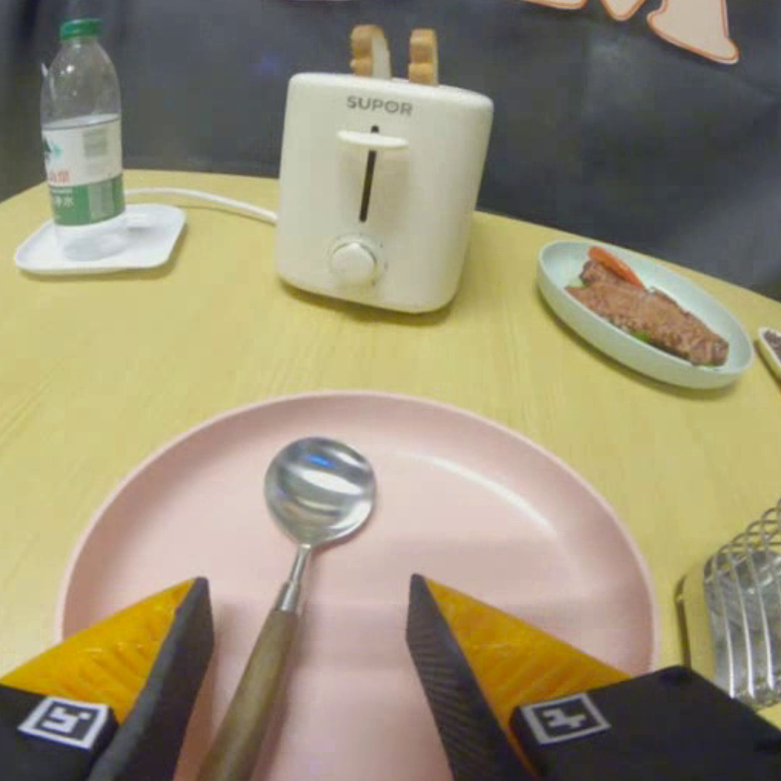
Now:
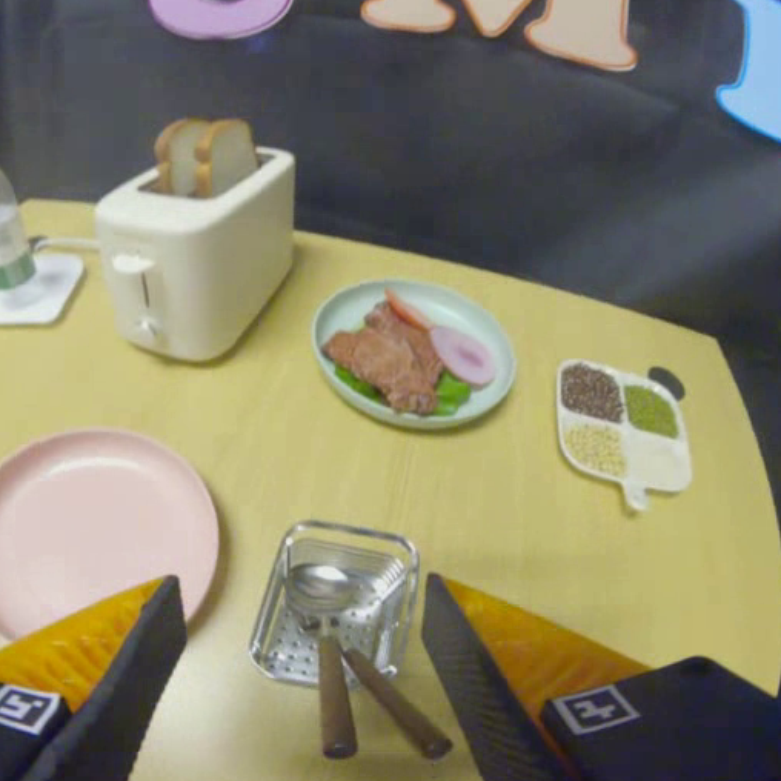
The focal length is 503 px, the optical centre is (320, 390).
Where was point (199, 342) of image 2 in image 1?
[429, 277]
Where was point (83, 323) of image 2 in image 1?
[202, 273]
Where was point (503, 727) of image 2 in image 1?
on the gripper
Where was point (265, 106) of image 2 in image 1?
hidden
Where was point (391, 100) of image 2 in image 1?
[527, 70]
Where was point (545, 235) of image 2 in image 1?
[675, 218]
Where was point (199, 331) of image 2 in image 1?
[434, 260]
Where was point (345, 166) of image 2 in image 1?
hidden
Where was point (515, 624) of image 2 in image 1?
on the gripper
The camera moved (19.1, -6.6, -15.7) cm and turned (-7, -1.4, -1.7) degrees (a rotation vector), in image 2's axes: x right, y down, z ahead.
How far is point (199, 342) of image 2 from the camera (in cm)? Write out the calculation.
In image 1: (429, 277)
Lens distortion: too large to triangulate
Estimated depth ≈ 45.1 cm
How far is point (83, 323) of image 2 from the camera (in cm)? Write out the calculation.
In image 1: (202, 273)
Lens distortion: too large to triangulate
Estimated depth ≈ 51.2 cm
